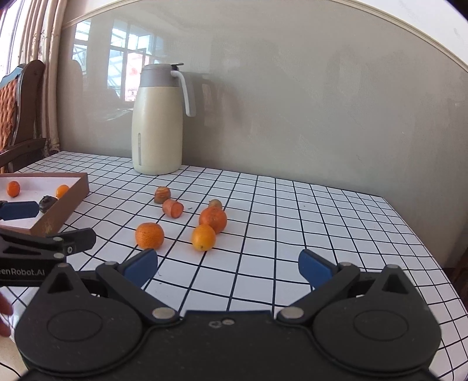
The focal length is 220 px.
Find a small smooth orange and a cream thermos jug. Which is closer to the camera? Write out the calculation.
Small smooth orange: pixel (204, 236), depth ≈ 28.5 cm
Cream thermos jug: pixel (156, 121), depth ≈ 47.4 cm
Compare the depths: 28.5 < 47.4
Answer: small smooth orange
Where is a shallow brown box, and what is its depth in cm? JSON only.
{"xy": [54, 221], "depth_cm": 27.1}
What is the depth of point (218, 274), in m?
0.26
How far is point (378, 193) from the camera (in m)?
0.56
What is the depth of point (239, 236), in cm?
33.6
